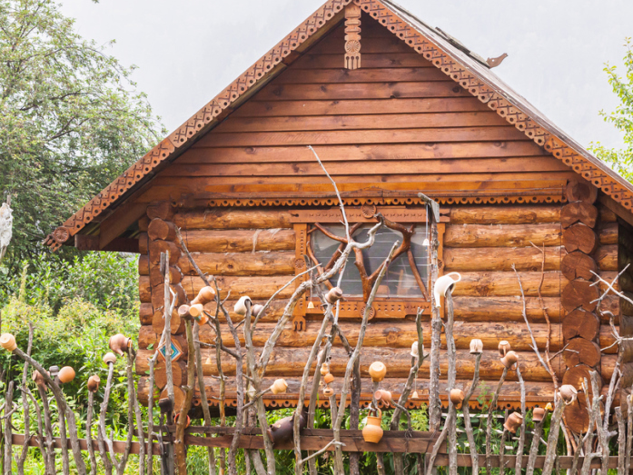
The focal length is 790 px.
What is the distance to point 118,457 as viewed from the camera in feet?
19.9

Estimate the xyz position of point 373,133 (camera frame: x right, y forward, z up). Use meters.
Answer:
(0.63, 8.78, 1.16)

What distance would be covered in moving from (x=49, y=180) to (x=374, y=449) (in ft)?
62.0

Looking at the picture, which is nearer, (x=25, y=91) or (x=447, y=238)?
(x=447, y=238)

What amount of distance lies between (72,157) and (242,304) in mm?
19305

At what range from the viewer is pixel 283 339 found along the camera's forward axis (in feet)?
29.1

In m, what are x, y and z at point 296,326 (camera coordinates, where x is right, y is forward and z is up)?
(-0.22, 8.83, -0.99)

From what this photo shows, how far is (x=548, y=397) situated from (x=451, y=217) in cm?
214

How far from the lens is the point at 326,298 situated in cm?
523

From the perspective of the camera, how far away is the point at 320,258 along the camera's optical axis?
8.88m

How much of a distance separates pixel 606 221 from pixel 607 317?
39.9 inches

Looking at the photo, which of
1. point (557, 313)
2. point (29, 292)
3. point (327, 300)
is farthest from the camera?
point (29, 292)

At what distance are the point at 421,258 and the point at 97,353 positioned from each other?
20.0 feet

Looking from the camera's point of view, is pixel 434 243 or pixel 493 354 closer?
pixel 434 243

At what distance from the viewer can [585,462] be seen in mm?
5475

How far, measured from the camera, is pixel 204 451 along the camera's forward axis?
8.91 meters

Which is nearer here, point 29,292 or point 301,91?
point 301,91

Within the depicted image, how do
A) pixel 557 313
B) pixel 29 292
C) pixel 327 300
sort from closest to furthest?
pixel 327 300 < pixel 557 313 < pixel 29 292

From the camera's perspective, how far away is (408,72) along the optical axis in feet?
28.9

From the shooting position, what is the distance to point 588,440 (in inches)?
215

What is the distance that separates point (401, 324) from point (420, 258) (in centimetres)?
75

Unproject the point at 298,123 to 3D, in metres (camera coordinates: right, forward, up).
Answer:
(-0.21, 8.95, 1.29)

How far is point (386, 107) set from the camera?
28.8 ft
